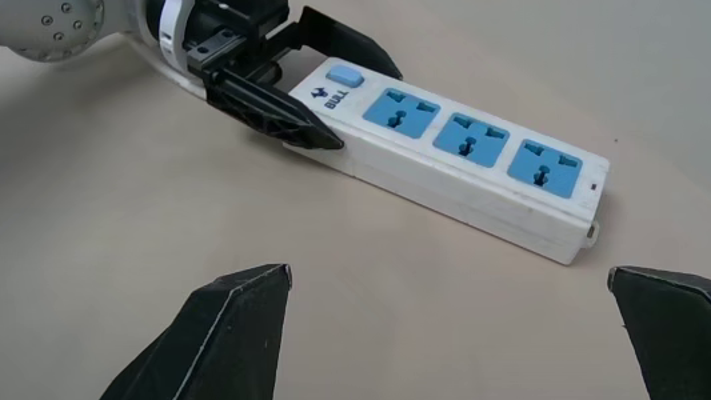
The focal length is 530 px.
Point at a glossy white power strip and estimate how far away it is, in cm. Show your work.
Location: (532, 192)
Opposite edges: (290, 94), (594, 215)
Span in the image = sqrt((594 - 290)**2 + (215 - 94)**2) = 327 px
Physical span ~ 17.3 cm
Distance from the camera = focal length * physical span / span in the image = 530 * 17.3 / 327 = 28.0 cm
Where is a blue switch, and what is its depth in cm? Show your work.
Location: (340, 74)
Opposite edges: (330, 70), (364, 82)
Span in the image = sqrt((364 - 330)**2 + (82 - 70)**2) = 36 px
Physical span ~ 2.1 cm
Distance from the camera = focal length * physical span / span in the image = 530 * 2.1 / 36 = 30.9 cm
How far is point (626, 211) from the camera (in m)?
0.313
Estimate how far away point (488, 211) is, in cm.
27.2
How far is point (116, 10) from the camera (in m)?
0.296
